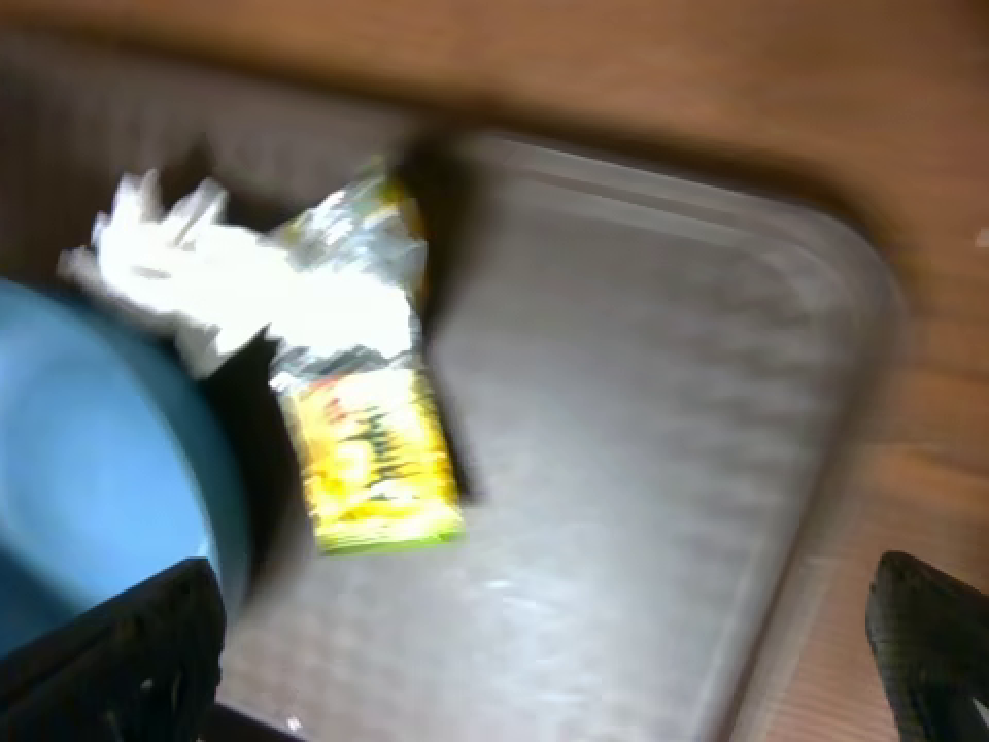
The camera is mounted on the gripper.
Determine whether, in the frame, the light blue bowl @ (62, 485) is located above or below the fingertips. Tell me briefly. The light blue bowl @ (62, 485) appears above the fingertips in the frame.
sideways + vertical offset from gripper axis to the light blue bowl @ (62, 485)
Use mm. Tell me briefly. You'd move 229 mm left and 115 mm down.
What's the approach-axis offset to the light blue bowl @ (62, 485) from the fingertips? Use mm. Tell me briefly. I'd say 197 mm.
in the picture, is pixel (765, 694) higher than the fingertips No.
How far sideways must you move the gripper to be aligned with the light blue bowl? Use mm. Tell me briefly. From here, 229 mm left.
